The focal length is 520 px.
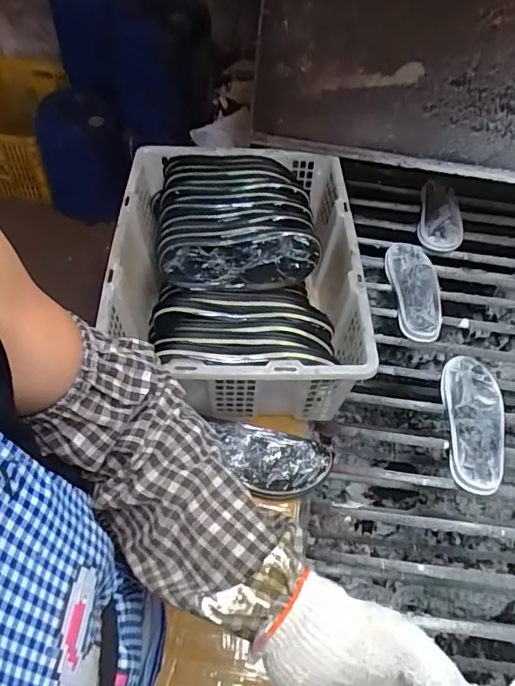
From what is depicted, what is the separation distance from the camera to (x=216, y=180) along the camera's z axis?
874mm

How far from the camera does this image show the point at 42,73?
7.992ft

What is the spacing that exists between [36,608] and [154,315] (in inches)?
16.60

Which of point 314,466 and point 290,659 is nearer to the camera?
point 290,659

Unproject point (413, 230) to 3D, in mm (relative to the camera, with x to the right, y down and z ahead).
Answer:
(353, -255, 1190)

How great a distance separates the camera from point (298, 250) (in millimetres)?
797

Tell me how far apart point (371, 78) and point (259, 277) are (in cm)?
39.7

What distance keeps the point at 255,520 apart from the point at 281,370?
264 mm

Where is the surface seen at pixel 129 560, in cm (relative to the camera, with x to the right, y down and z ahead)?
(-10.2, 17.4, 41.8)

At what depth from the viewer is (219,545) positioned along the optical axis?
0.381 metres

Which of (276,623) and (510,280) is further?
(510,280)

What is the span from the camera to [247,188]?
0.852 meters

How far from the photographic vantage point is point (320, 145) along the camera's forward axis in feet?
3.141

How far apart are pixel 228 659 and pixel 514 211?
1160 millimetres

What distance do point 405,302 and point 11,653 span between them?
0.858 metres

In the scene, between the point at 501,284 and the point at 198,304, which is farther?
the point at 501,284

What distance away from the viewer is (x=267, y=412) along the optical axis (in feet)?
2.514

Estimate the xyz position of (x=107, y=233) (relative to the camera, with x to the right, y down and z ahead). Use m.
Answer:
(-0.646, -0.472, 2.257)

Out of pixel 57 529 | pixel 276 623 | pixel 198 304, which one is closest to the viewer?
pixel 57 529

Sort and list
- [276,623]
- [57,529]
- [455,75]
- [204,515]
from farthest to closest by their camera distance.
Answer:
[455,75] → [204,515] → [276,623] → [57,529]

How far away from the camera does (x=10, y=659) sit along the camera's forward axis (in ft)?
0.876

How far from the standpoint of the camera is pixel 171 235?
2.571 feet

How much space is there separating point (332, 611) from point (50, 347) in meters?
0.252
